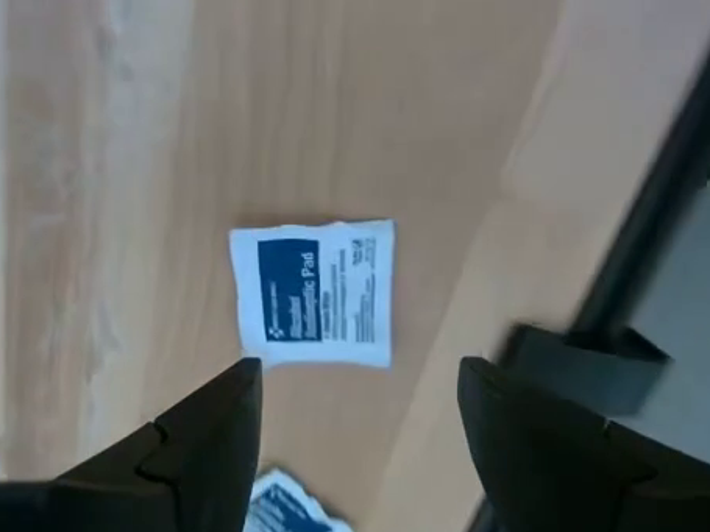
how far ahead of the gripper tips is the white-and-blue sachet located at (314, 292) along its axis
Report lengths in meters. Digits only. 0.051
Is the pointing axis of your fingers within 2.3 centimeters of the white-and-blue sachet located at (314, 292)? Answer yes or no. yes
